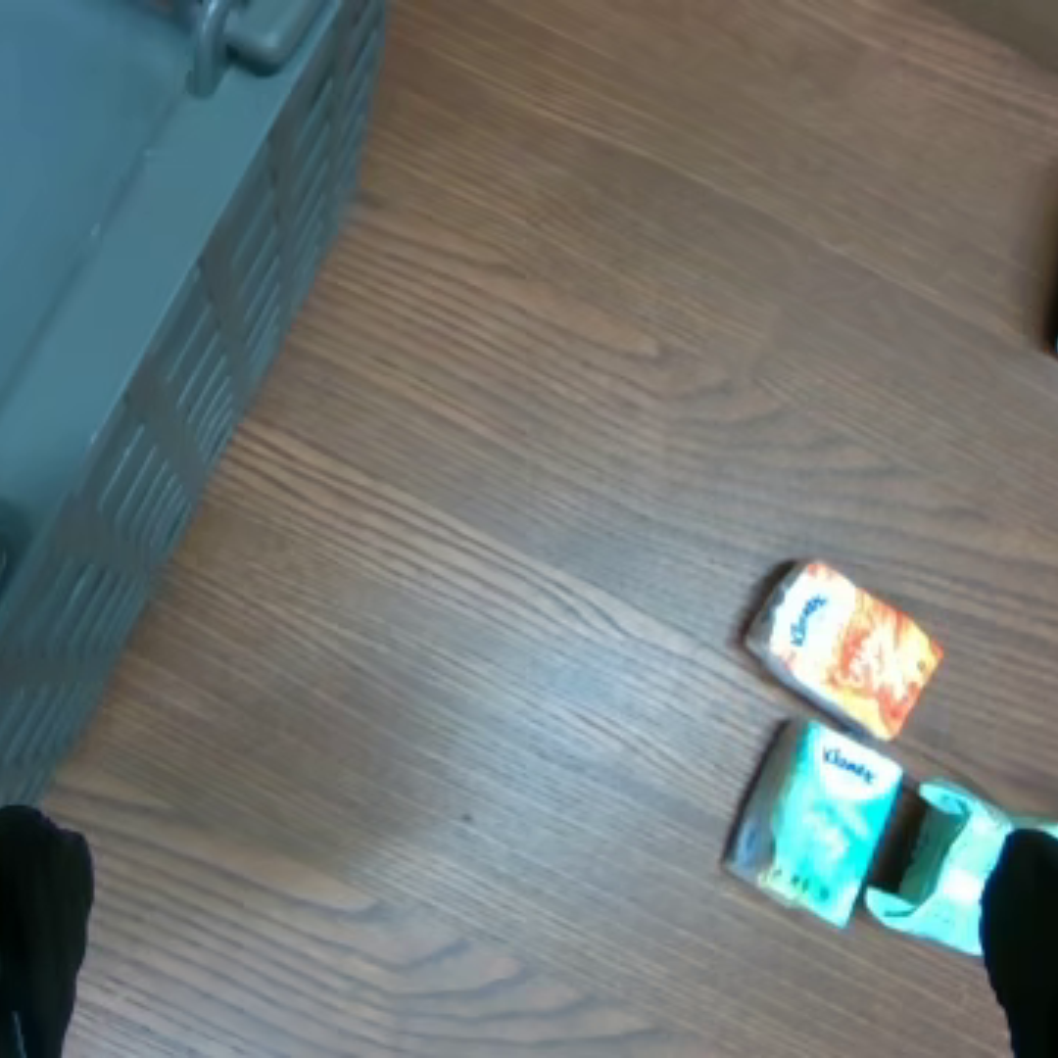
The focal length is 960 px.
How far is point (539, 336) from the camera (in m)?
0.453
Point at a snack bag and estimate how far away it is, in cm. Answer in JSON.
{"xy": [850, 650], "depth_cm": 42.2}
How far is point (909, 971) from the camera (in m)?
0.433
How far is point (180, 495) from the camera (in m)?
0.357
